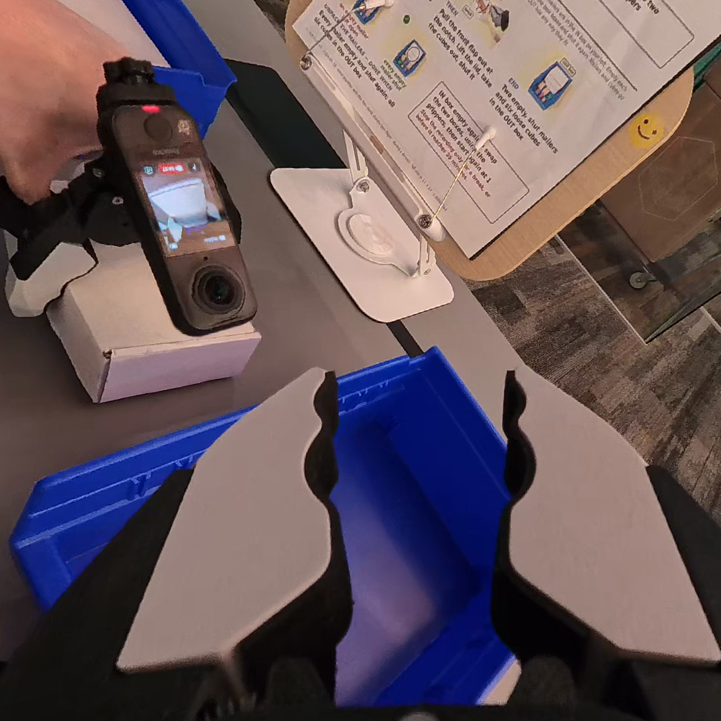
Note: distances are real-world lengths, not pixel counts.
Measured point to point, point (436, 77) and point (207, 378) are 320 millimeters apart.
Depth comparison of point (660, 462) and point (434, 231): the farther is point (660, 462).
Point (152, 510) and point (580, 285) differ in depth, and the closer of them is point (152, 510).
Point (436, 77) appears at a camera distance of 444 millimeters.
From where the picture was taken, point (207, 378) is about 408 millimeters away.
From the viewpoint of this photo, point (494, 533) is 399 millimeters away.
